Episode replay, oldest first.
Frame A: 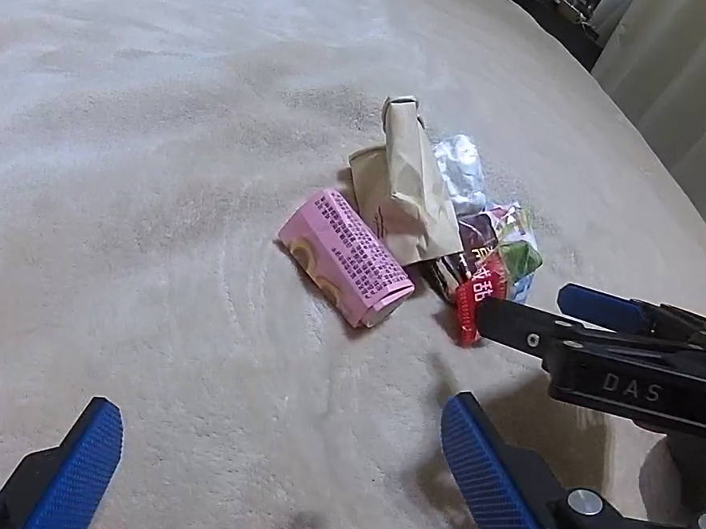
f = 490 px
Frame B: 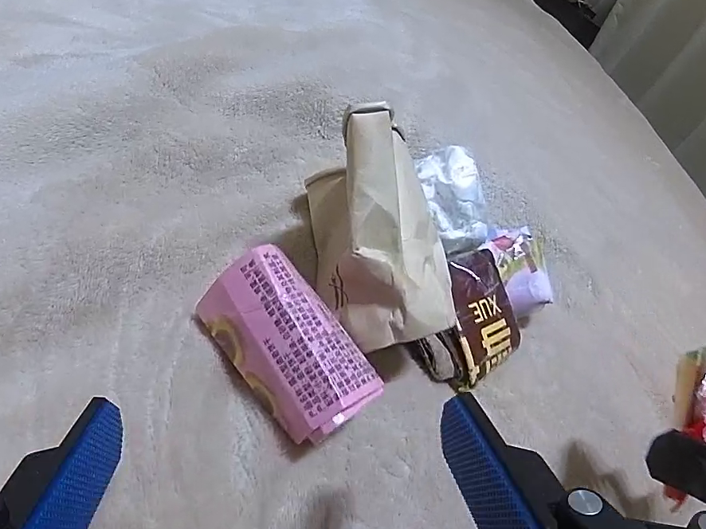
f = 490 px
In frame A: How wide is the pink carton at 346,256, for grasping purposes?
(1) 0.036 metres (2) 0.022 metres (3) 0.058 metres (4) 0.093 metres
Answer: 1
